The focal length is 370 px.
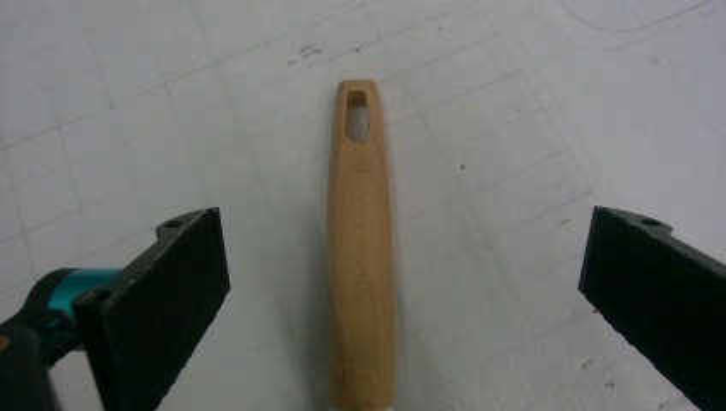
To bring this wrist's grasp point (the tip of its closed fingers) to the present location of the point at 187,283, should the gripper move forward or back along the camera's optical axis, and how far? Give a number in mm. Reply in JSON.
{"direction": "back", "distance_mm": 36}

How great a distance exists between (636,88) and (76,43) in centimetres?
24.1

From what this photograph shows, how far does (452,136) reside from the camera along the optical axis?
150 mm

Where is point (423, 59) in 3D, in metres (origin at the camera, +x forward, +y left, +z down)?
(0.158, -0.026, -0.062)

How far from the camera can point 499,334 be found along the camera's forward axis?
0.133 metres

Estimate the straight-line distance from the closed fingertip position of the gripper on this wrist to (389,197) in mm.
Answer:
30

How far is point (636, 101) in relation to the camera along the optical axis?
15.1cm

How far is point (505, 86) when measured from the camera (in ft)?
0.505

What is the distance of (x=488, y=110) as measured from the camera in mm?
152

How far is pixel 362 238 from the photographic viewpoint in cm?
12.9

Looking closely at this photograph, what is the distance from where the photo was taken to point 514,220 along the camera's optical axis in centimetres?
14.2

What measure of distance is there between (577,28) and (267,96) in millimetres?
136

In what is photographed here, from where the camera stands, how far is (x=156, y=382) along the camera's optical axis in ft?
0.217

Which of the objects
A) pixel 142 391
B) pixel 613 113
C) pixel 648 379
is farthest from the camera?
pixel 613 113

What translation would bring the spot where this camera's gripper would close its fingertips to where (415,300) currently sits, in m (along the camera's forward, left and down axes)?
(0.024, -0.010, 0.028)

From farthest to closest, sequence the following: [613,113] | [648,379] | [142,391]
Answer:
[613,113], [648,379], [142,391]

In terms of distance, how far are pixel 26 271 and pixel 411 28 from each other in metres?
0.184

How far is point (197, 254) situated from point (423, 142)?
98 mm

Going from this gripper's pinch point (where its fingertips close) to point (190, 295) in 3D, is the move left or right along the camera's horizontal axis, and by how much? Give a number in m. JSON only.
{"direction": "left", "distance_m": 0.045}

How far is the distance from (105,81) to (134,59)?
0.016m

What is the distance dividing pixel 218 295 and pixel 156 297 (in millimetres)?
25

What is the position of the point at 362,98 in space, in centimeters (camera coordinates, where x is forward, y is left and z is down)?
(15.3, 0.0, -4.4)

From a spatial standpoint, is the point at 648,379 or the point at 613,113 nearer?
the point at 648,379

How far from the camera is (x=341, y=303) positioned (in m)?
0.123

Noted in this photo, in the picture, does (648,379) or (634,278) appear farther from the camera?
(648,379)

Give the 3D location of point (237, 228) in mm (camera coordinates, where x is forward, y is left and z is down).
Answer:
(145, 49, 9)

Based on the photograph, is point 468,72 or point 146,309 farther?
point 468,72
